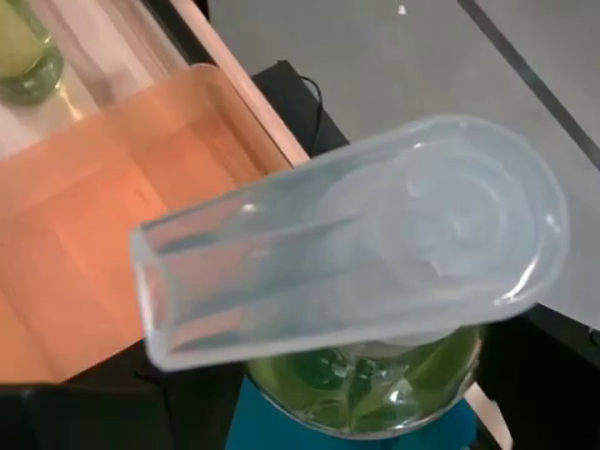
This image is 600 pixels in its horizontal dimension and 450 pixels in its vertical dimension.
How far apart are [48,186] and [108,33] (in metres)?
0.172

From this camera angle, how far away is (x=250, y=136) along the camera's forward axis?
38.8 cm

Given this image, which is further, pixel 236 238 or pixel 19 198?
pixel 19 198

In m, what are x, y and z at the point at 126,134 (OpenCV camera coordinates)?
(-0.158, -0.083, 0.380)

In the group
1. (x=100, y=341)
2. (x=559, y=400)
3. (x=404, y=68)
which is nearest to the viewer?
(x=559, y=400)

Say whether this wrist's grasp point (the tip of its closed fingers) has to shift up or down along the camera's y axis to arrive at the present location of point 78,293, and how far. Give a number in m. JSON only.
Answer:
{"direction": "down", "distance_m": 0.039}

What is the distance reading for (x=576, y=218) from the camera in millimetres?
1441

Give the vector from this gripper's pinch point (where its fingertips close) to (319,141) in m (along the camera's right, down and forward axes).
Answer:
(0.023, -0.187, 0.712)

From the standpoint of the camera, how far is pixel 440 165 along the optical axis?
67 millimetres

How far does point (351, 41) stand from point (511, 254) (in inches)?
65.38

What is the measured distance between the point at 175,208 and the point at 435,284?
13.57 inches

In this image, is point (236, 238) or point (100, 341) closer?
point (236, 238)

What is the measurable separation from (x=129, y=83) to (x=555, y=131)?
1.672 meters

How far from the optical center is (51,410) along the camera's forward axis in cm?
3.8

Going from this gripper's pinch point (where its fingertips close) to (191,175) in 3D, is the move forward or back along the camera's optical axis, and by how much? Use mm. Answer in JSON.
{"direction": "forward", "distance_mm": 284}

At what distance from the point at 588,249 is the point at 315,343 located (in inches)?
67.05

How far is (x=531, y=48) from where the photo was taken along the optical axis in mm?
1672

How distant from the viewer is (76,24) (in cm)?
41.9

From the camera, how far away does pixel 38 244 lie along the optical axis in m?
0.360

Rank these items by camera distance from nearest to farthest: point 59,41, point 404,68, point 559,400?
point 559,400 < point 59,41 < point 404,68

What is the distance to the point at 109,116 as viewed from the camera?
1.149 ft

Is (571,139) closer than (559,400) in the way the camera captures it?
No

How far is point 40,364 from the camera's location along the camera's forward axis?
334mm

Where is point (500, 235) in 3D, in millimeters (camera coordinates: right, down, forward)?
(34, 2, 65)

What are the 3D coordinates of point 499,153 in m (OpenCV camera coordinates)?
(0.034, -0.012, 0.067)

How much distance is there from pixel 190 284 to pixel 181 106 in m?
0.355

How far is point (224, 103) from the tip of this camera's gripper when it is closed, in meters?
0.321
